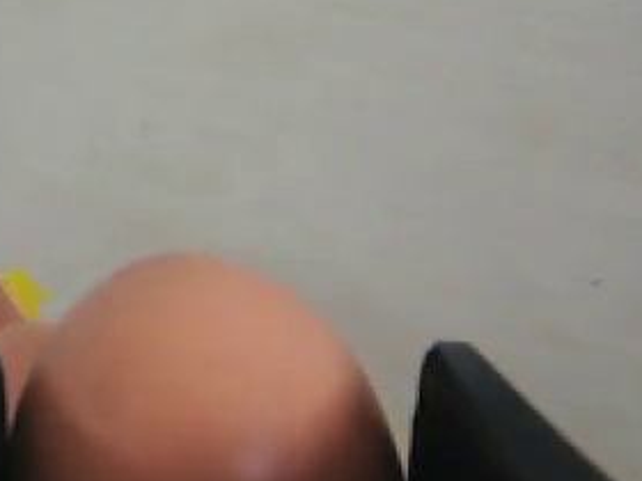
> What is the distance between the spot at column 459, row 253 and the spot at column 425, row 62, measured point to point (mm)? A rough figure will do.
104mm
> The spot at column 184, row 120 and the spot at column 292, row 328: which is further from the camera?
The spot at column 184, row 120
> Which one is deeper in the image, the spot at column 459, row 253 or the spot at column 425, row 62?
The spot at column 425, row 62
> I want to know how far the spot at column 294, row 186 is from the camera. In mm, please. A rough figure will do.
331mm
> From where the camera stands, is the spot at column 232, row 456 or the spot at column 636, row 319 closer?
The spot at column 232, row 456
> what's the real distance the spot at column 636, row 319 to the spot at column 232, row 456
In mm, please. A rough figure will do.
182mm
